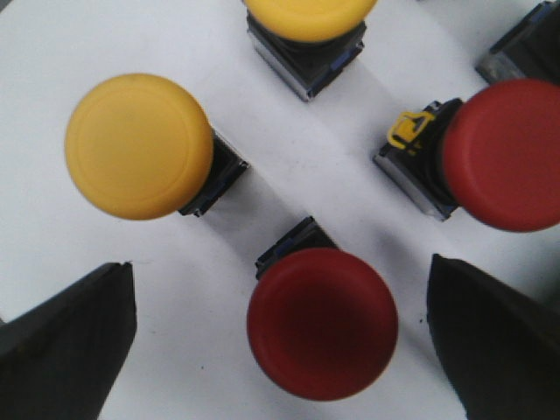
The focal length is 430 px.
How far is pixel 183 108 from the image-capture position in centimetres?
11.0

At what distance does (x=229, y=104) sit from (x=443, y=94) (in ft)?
0.295

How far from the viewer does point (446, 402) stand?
7.17 inches

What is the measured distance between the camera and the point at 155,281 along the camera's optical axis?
7.31 inches

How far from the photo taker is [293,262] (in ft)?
0.361

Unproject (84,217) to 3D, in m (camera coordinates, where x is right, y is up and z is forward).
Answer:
(-0.085, -0.012, 0.187)

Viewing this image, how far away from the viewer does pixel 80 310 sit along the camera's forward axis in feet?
0.256

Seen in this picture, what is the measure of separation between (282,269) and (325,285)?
0.039ft

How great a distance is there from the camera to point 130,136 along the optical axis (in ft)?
0.359

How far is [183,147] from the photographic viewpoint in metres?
0.109

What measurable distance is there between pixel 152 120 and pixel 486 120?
0.272 ft

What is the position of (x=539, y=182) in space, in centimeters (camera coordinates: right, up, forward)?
(6.3, 0.2, 10.5)

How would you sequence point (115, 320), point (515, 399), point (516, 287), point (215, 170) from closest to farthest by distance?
point (515, 399), point (115, 320), point (215, 170), point (516, 287)

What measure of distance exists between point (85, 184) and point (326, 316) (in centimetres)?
7.0

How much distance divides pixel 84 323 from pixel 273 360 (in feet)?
0.158

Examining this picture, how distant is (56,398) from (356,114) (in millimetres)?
147

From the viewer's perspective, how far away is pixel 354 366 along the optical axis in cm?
10.7

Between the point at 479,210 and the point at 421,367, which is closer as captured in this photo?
the point at 479,210

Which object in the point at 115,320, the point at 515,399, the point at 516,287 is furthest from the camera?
the point at 516,287

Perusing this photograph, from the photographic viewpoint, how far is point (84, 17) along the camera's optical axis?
18.6cm

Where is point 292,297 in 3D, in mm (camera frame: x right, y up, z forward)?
(3, -27, 109)

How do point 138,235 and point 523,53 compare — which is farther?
point 138,235
